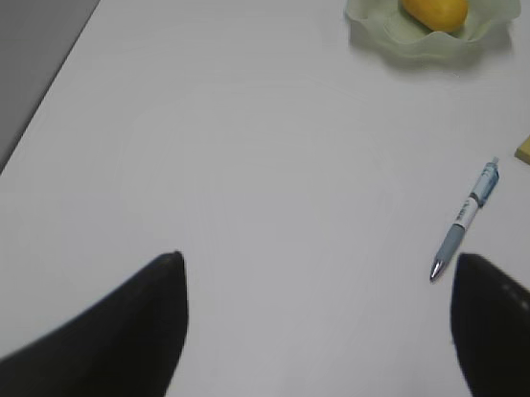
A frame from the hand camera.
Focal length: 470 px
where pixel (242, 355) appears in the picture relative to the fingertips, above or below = below
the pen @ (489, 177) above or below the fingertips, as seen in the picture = above
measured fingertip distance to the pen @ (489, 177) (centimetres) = 35.4
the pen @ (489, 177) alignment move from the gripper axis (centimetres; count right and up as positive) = 16.3, -9.8
